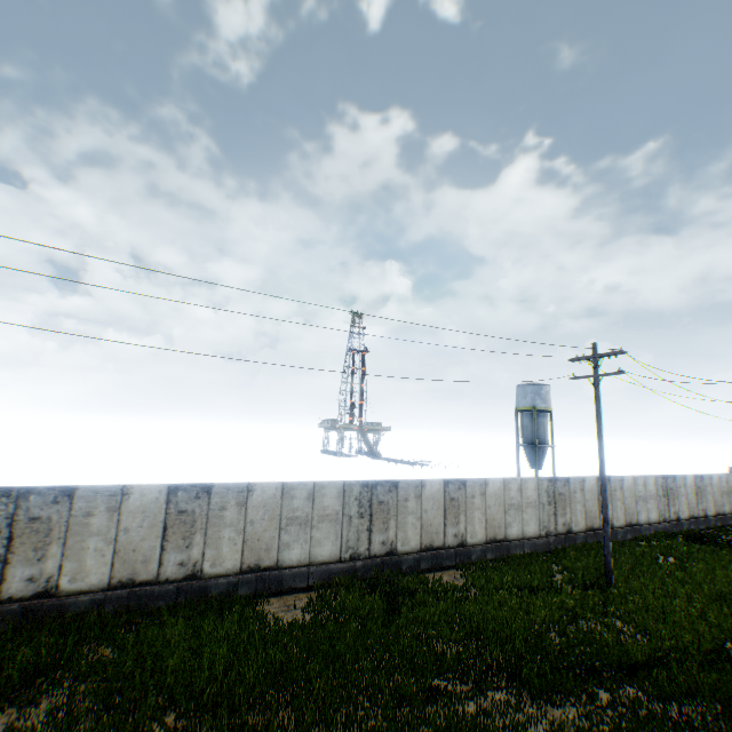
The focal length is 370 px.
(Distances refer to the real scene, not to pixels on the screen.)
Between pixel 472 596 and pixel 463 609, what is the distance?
1.77m

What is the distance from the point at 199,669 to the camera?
7.85 metres

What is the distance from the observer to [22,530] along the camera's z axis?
10.1m

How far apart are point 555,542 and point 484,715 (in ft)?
46.0

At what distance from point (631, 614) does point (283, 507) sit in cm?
1207

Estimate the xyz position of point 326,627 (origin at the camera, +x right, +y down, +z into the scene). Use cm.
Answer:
(-113, 748, 1047)

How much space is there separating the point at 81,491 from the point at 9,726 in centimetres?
534

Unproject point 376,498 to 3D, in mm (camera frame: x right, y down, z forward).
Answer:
(443, 5386, 14922)

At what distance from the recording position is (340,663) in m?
8.80

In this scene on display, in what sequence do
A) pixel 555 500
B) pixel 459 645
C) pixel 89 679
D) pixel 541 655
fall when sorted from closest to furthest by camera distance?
pixel 89 679 < pixel 541 655 < pixel 459 645 < pixel 555 500

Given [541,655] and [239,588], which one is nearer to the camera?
[541,655]

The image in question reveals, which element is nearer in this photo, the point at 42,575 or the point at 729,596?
the point at 42,575

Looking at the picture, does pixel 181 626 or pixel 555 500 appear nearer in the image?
pixel 181 626

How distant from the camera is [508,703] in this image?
7988 millimetres

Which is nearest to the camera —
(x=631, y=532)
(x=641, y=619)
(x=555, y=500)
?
(x=641, y=619)

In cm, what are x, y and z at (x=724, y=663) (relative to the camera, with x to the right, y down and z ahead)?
(907, 754, 926)

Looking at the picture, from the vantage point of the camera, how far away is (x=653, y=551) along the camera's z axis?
1930 centimetres

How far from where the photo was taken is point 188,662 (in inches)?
335

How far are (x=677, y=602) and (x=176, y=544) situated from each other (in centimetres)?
1727

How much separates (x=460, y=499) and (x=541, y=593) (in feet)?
15.1

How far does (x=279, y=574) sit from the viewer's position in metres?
12.8

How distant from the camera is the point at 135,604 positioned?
35.8 ft

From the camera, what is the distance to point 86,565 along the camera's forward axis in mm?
10570
